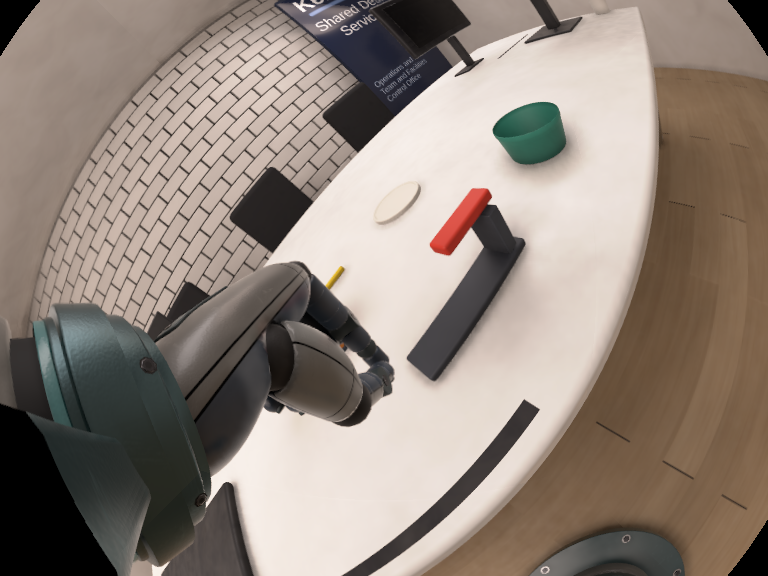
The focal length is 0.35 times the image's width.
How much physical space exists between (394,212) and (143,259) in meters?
2.425

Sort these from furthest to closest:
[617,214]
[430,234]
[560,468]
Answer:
[560,468] > [430,234] > [617,214]

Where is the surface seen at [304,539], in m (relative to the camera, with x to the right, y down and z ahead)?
(-0.091, 0.289, 0.205)

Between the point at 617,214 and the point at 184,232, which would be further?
the point at 184,232

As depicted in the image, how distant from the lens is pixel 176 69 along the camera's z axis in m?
1.307

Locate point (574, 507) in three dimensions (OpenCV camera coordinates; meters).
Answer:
(0.561, 0.647, 0.463)

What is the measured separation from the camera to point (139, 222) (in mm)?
1583

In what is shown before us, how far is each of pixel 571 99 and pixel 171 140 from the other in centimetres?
260.4

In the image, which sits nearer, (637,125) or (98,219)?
(637,125)

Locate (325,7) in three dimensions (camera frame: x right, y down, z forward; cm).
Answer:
(-54.2, -259.7, 148.6)

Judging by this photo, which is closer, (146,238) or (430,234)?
(430,234)

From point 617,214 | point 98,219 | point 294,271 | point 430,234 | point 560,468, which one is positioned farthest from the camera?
point 98,219

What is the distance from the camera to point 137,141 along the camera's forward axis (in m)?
1.362

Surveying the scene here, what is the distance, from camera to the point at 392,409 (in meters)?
0.252

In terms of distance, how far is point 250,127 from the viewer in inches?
72.78

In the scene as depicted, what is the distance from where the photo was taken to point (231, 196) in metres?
1.961

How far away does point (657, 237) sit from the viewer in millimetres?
673

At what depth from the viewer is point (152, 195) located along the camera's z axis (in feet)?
5.209

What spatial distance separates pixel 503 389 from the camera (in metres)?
0.191

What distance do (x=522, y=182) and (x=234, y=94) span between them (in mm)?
2543

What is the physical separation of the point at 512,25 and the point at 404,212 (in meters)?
3.067

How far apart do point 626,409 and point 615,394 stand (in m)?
0.066

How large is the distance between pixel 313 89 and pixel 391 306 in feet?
8.444
